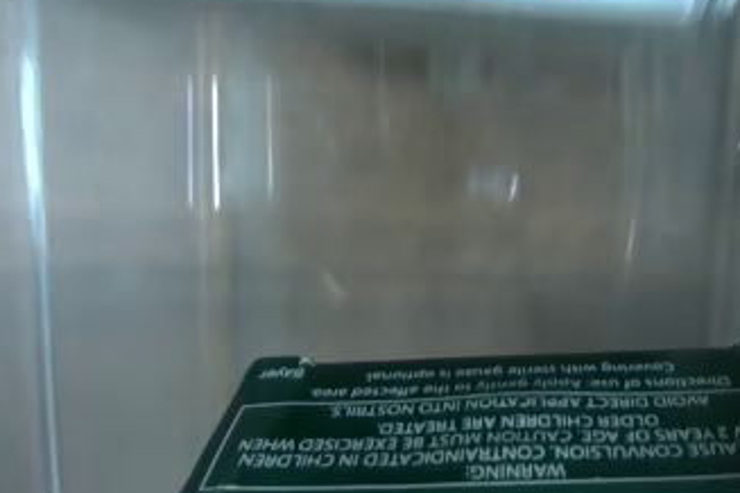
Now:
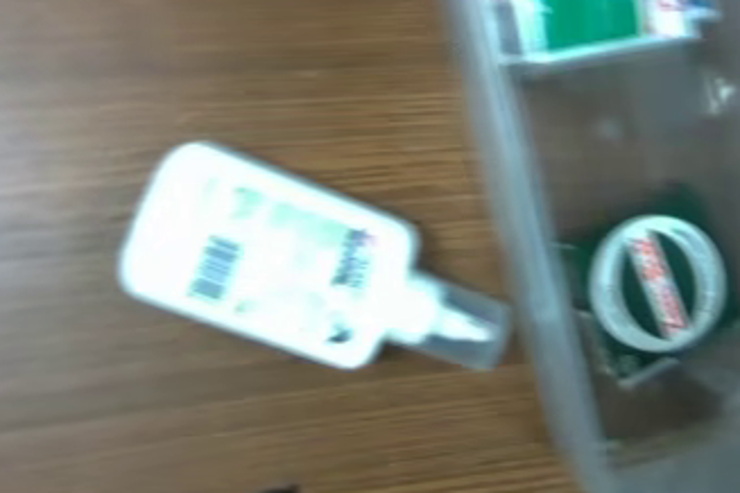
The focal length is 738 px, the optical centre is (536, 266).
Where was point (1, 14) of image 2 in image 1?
out of view
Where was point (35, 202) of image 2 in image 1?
out of view
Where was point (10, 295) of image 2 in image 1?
out of view
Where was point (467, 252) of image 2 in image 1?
hidden
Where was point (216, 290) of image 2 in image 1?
out of view
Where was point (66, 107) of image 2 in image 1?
out of view
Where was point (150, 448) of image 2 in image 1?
out of view
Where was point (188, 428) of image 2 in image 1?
out of view
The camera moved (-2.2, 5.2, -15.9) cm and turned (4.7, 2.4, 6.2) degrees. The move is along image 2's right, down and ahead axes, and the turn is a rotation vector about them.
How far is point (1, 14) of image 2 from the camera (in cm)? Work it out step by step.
Match in image 1: out of view, so can't triangulate
Estimated depth ≈ 27.1 cm
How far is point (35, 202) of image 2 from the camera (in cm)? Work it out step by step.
Match in image 1: out of view, so can't triangulate
Estimated depth ≈ 27.6 cm
